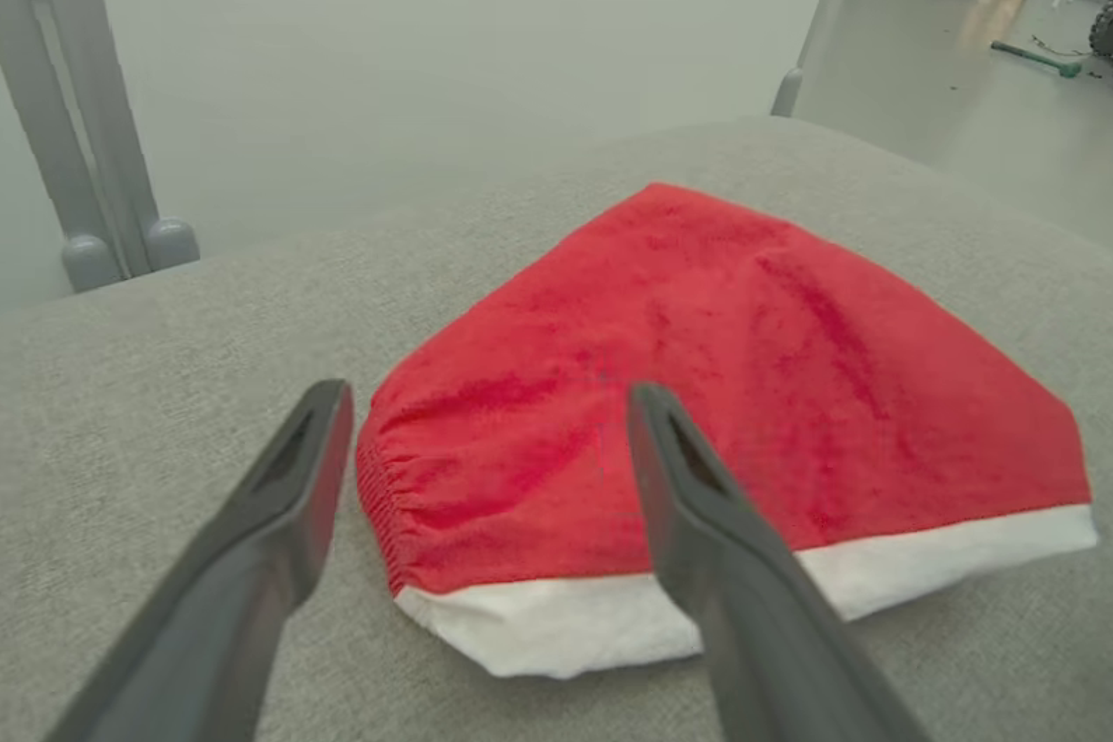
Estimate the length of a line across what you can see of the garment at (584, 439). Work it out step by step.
Actual span ~ 20.6 cm
Opposite edges: (360, 490), (993, 347)
Apparent span = sqrt((993 - 360)**2 + (490 - 347)**2) = 649 px
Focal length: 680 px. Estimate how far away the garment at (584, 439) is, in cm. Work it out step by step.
Depth = focal length * actual span / apparent span = 680 * 20.6 / 649 = 21.6 cm
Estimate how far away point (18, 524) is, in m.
0.217
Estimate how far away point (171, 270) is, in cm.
34.7
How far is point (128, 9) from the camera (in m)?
0.495
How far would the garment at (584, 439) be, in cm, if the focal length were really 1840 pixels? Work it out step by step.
Depth = focal length * actual span / apparent span = 1840 * 20.6 / 649 = 58.4 cm
